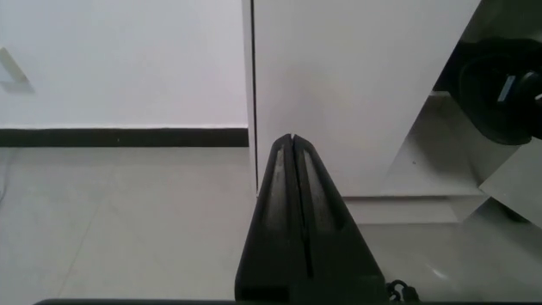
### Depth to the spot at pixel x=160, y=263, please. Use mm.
566 mm

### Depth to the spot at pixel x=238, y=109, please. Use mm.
674 mm

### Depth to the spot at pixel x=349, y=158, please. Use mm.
444 mm

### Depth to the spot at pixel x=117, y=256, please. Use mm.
572 mm

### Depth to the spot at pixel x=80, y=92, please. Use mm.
624 mm

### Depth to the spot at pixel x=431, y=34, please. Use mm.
296 mm

